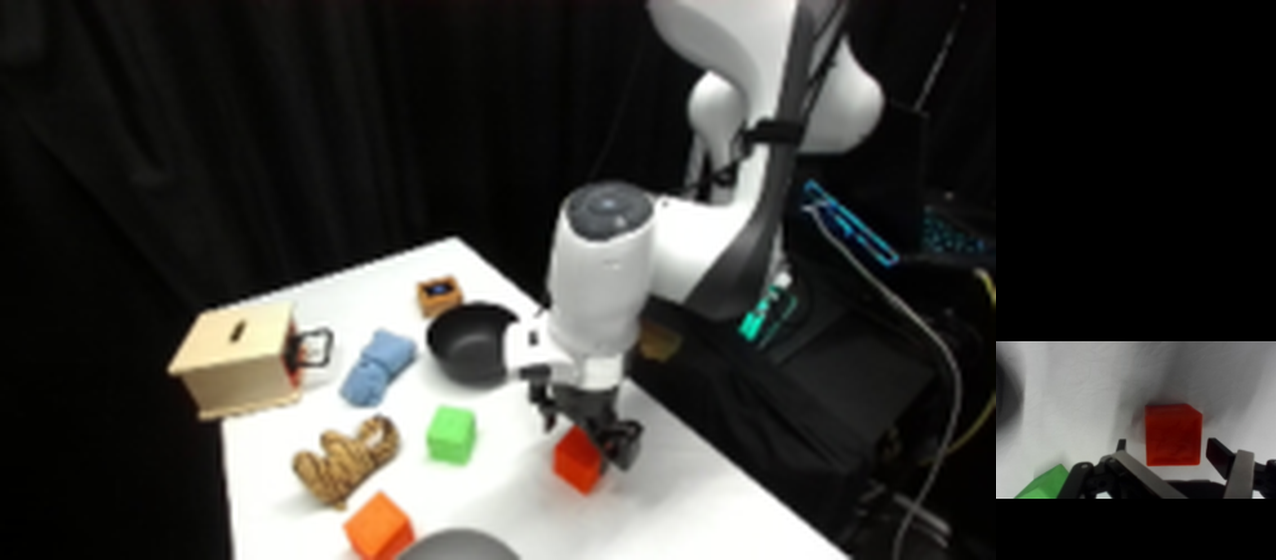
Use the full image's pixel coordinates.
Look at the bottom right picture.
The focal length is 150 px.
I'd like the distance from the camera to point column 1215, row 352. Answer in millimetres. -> About 172 millimetres from the camera.
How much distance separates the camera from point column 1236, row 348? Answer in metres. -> It's 0.170 metres away.
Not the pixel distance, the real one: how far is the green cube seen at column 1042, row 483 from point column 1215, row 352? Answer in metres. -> Just about 0.252 metres.
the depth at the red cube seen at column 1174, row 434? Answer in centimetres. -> The camera is 14.7 centimetres from the red cube seen at column 1174, row 434.
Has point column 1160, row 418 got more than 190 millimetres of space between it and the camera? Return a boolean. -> false
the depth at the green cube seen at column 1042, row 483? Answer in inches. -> The depth is 7.1 inches.
